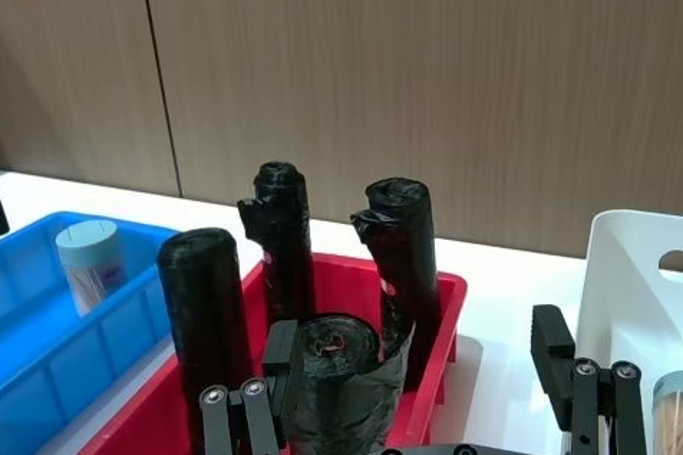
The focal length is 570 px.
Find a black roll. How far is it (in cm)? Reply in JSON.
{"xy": [197, 260], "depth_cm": 31.8}
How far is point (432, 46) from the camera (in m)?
0.584
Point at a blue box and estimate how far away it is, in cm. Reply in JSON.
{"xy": [69, 360], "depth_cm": 39.6}
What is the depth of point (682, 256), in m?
0.582
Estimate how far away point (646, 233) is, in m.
0.464
